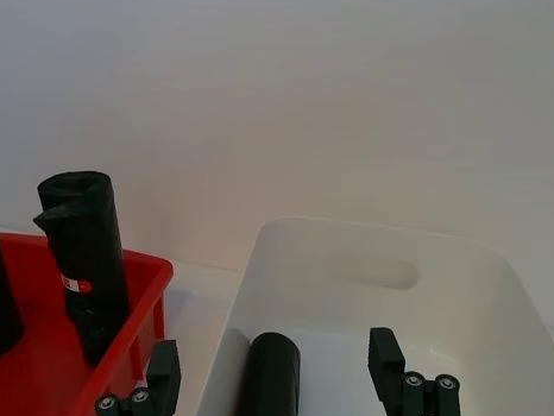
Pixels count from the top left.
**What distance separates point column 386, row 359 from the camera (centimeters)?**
15.0 cm

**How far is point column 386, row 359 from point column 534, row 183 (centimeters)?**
32.0 cm

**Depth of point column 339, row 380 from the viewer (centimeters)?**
38.1 cm

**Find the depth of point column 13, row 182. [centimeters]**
51.3 cm

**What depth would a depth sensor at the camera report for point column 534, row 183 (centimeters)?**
40.2 cm

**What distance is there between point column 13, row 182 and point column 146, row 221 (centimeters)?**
16.1 cm

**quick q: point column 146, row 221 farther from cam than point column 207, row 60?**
Yes

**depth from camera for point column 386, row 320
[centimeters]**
41.1 cm

